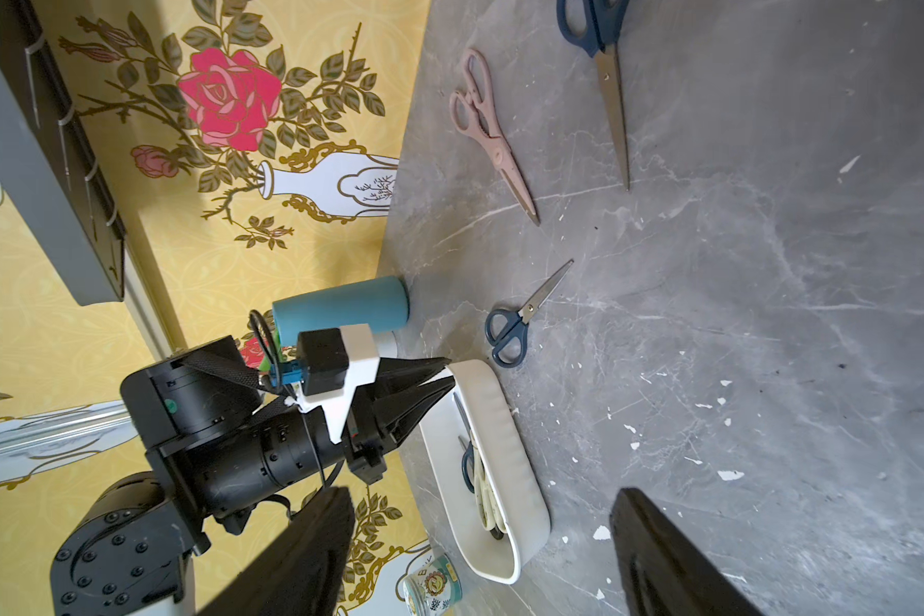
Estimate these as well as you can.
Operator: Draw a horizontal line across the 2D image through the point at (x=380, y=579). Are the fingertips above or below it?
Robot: Above
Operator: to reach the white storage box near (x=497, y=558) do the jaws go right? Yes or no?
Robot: Yes
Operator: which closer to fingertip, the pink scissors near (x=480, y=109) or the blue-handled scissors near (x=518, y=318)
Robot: The blue-handled scissors
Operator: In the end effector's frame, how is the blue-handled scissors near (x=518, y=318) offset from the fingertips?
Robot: 4.6cm right, 9.9cm down, 28.8cm forward
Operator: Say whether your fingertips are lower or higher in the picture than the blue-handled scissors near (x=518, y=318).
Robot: Lower
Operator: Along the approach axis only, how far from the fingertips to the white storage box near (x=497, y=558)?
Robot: 19.5cm
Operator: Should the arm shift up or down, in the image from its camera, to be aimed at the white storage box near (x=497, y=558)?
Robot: Down
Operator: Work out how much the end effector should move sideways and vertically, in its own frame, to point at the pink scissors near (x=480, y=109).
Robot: 0.2cm right, 9.9cm up
